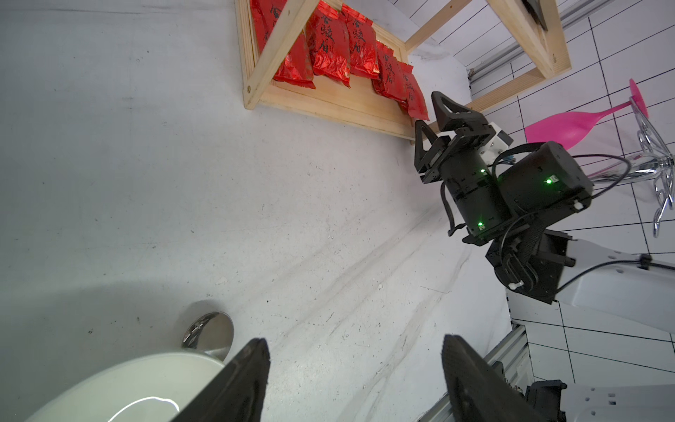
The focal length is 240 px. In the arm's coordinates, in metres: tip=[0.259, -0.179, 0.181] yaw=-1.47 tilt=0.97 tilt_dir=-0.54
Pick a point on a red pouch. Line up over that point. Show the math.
Red pouch: at (359, 25)
Going straight down, the gripper lands at: (230, 308)
Gap right in the image ≈ 0.111 m
Gap up in the image ≈ 0.342 m
Image right, in the arm's axes = (cos(yaw), sin(yaw)) = (cos(-1.47), sin(-1.47)) = (0.101, -0.995)
Image up, in the arm's axes = (-sin(yaw), cos(yaw)) = (0.995, 0.101)
Move = gap right × image right + gap up × image up = 0.111 × (0.101, -0.995) + 0.342 × (0.995, 0.101) = (0.352, -0.076) m
Goal = tip + move = (0.259, -0.179) + (0.352, -0.076) = (0.611, -0.255) m
Distance to move = √(0.352² + (-0.076)²) = 0.360 m
Already lined up (within 0.02 m)? 0.360 ≥ 0.02, so no
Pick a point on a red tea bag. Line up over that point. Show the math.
Red tea bag: at (294, 72)
Going straight down, the gripper lands at: (230, 308)
Gap right in the image ≈ 0.026 m
Gap up in the image ≈ 0.227 m
Image right, in the arm's axes = (cos(yaw), sin(yaw)) = (cos(-1.47), sin(-1.47)) = (0.101, -0.995)
Image up, in the arm's axes = (-sin(yaw), cos(yaw)) = (0.995, 0.101)
Move = gap right × image right + gap up × image up = 0.026 × (0.101, -0.995) + 0.227 × (0.995, 0.101) = (0.228, -0.003) m
Goal = tip + move = (0.259, -0.179) + (0.228, -0.003) = (0.487, -0.182) m
Distance to move = √(0.228² + (-0.003)²) = 0.228 m
Already lined up (within 0.02 m)? 0.228 ≥ 0.02, so no
